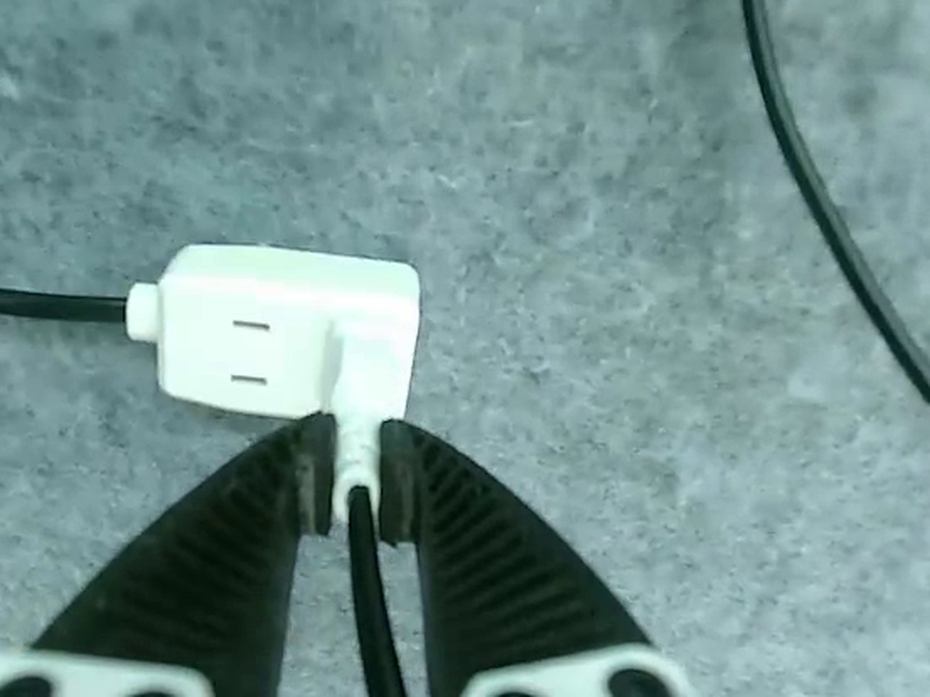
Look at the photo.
How wide does the hand have to open to take the white outlet block at (272, 334)? Tell me briefly.
33 millimetres
Give an estimate of the overall length of the white outlet block at (272, 334). Tell me briefly.
Around 56 millimetres long.
What's the range from the camera to the white two-prong plug at (371, 359)? Tell me briefly.
131 millimetres or so.
Guess how far the white outlet block at (272, 334) is from the lens. Tell me briefly.
Roughly 141 millimetres.
